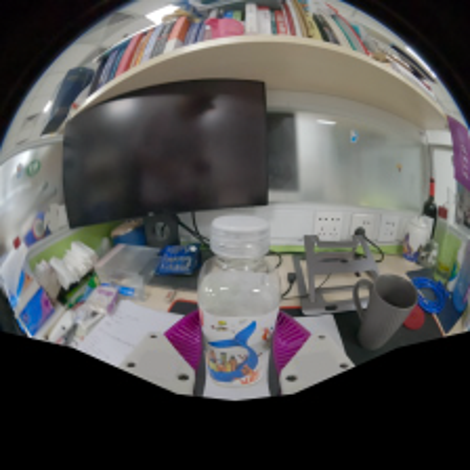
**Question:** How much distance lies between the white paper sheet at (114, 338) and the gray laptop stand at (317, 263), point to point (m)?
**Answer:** Looks like 0.426m.

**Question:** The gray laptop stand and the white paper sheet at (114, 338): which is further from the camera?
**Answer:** The gray laptop stand is the more distant one.

